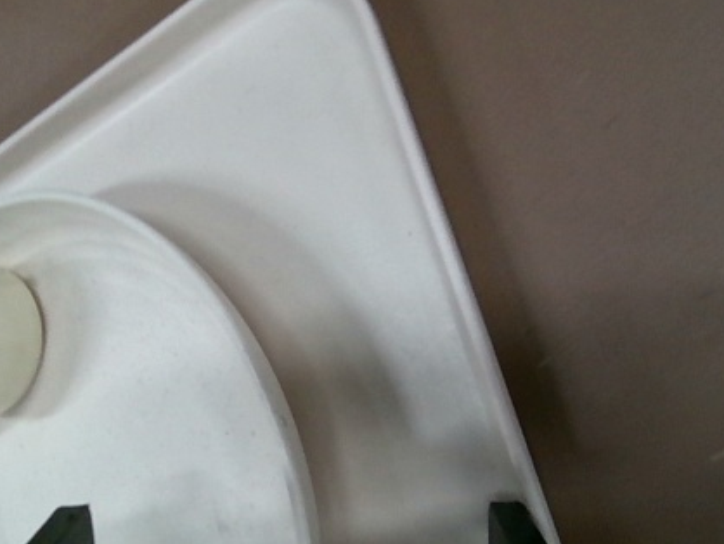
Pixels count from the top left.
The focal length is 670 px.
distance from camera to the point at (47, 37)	244 millimeters
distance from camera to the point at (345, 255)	183 millimeters
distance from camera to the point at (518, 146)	164 millimeters
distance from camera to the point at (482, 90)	169 millimeters
